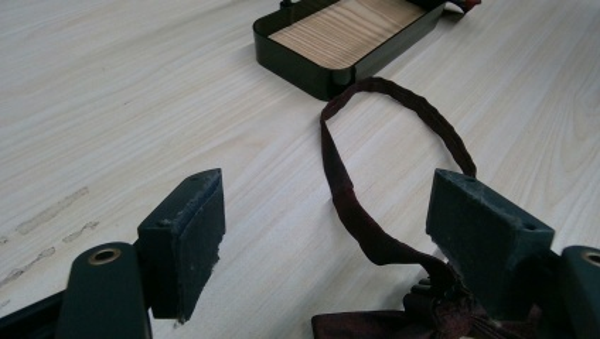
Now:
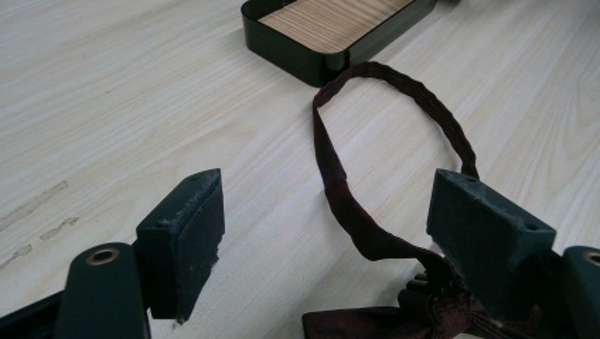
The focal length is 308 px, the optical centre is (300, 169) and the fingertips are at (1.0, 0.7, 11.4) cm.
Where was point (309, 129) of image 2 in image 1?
[317, 141]
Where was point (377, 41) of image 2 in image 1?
[381, 58]
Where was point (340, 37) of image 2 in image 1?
[346, 54]
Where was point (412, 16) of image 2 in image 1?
[414, 34]
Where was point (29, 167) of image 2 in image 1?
[52, 173]
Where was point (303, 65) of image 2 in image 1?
[311, 80]
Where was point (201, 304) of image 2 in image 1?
[214, 305]
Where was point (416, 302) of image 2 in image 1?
[420, 305]
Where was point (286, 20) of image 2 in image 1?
[295, 37]
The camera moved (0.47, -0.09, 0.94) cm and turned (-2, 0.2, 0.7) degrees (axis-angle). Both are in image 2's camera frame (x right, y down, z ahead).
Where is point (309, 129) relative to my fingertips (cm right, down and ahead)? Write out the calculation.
Same point in image 1: (317, 141)
Lens distortion: small
Corrected for the turn = (317, 141) rotated by (2, -0.2, -0.7) degrees = (316, 130)
Shift in x = 316 − 309 = 7 px, too small to triangulate
Depth by eye ≈ 21.0 cm
Right of the camera = (x − centre x) × depth / focal length = (309 − 300) × 21.0 / 308 = 0.6 cm
Down from the camera = (y − centre y) × depth / focal length = (129 − 169) × 21.0 / 308 = -2.7 cm
Offset = (right, down, depth) − fingertips = (0.6, -2.7, 21.0) − (1.0, 0.7, 11.4) = (-0.4, -3.4, 9.6) cm
Between the fingers? no
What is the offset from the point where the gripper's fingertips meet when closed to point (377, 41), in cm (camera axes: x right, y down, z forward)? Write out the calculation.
Same point in image 1: (381, 58)
Lens distortion: small
Corrected for the turn = (381, 58) rotated by (2, -0.2, -0.7) degrees = (379, 45)
Shift in y = 45 − 41 = 4 px, too small to triangulate
Depth by eye ≈ 24.8 cm
Right of the camera = (x − centre x) × depth / focal length = (377 − 300) × 24.8 / 308 = 6.2 cm
Down from the camera = (y − centre y) × depth / focal length = (41 − 169) × 24.8 / 308 = -10.3 cm
Offset = (right, down, depth) − fingertips = (6.2, -10.3, 24.8) − (1.0, 0.7, 11.4) = (5.2, -11.0, 13.4) cm
Between the fingers? no
